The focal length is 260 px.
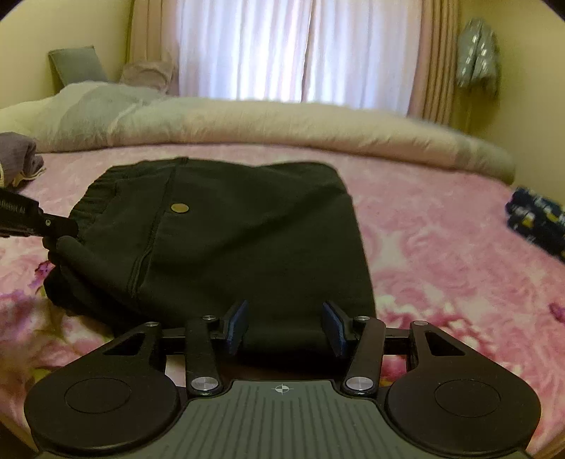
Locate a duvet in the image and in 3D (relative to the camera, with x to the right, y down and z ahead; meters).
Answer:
(282,123), at (-0.001, -0.337, 0.687)

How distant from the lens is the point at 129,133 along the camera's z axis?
2.195ft

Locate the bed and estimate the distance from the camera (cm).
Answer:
(441, 247), 30.7 cm

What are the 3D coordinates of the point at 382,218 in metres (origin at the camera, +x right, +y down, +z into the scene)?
(0.144, -0.038, 0.364)

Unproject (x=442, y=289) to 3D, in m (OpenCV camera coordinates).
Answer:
(0.163, 0.046, 0.233)

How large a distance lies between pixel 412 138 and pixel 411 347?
0.79m

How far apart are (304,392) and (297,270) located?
4.97 inches

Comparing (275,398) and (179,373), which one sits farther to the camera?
(179,373)

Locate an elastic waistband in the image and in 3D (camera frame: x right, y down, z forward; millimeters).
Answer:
[96, 199], at (-181, -44, 208)

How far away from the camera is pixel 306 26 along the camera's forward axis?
1.38 m

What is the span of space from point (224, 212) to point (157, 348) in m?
0.14

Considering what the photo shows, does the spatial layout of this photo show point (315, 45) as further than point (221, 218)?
Yes

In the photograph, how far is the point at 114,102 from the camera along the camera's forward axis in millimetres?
765

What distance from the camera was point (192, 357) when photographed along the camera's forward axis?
0.07 metres

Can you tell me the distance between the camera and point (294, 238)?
202mm

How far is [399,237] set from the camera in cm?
32.0

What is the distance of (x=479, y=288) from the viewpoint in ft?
0.77

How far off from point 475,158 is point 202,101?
1.04 meters

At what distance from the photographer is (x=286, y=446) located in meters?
0.04

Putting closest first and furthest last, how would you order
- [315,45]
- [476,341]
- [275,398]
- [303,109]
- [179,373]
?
1. [275,398]
2. [179,373]
3. [476,341]
4. [303,109]
5. [315,45]
